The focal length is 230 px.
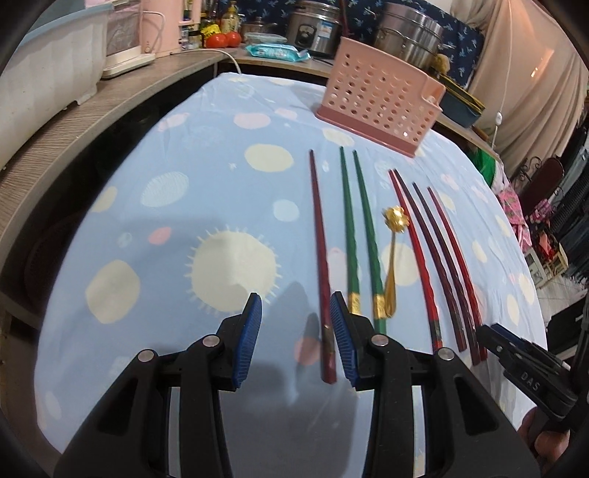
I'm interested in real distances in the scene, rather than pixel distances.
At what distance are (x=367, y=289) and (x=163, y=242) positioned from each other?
0.162 meters

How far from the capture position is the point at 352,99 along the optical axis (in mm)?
290

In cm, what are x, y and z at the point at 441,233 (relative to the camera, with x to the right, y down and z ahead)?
(17.7, -0.6, 23.2)

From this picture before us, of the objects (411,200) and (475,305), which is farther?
(411,200)

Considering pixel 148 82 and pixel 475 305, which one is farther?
pixel 148 82

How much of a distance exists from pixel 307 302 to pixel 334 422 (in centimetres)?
8.8

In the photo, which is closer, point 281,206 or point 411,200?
point 281,206

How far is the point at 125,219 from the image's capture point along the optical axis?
0.155 m

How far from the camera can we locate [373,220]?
21.5 cm

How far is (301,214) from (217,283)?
3.68 inches

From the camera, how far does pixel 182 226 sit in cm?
16.4

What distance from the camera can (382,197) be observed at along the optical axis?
239 millimetres

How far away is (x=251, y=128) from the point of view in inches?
10.35

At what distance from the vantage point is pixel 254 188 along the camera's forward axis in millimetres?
203

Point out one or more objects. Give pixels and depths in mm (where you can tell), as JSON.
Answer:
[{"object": "wooden counter", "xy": [74, 110]}, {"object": "pink perforated utensil basket", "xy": [379, 96], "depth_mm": 272}, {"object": "gold flower-headed spoon", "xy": [394, 239], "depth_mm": 207}]

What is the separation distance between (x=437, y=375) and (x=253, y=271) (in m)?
0.131

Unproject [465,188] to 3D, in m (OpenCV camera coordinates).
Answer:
(0.324, -0.095, 0.333)

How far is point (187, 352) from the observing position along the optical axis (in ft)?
0.220
